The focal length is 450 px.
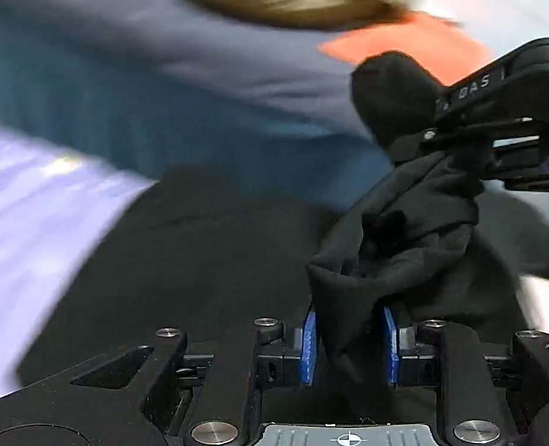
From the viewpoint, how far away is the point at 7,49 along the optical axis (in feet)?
3.117

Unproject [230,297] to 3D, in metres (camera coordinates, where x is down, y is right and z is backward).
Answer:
(0.053, -0.032, -0.317)

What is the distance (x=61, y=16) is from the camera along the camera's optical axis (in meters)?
0.827

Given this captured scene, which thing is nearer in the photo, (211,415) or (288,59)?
(211,415)

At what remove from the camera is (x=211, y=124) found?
0.821 m

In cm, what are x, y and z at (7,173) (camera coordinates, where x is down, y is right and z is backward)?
(-4.5, -27.4, -39.5)

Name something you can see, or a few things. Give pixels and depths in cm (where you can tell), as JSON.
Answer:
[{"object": "orange cloth", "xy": [412, 41], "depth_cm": 74.0}, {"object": "black garment", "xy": [388, 244]}, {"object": "navy sheet", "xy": [119, 29], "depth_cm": 79.1}]

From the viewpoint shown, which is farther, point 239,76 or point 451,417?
point 239,76

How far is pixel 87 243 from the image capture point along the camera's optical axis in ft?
1.181

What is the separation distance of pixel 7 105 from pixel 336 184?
943mm

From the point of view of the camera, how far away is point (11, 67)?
3.211ft

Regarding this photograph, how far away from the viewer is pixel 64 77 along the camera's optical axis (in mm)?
911

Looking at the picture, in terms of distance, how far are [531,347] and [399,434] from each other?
0.135 ft

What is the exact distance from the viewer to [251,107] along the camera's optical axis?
768mm

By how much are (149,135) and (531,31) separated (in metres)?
1.088

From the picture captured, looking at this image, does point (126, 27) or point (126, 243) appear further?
point (126, 27)

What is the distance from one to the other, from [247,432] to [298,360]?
0.038 meters

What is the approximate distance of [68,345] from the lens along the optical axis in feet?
0.898
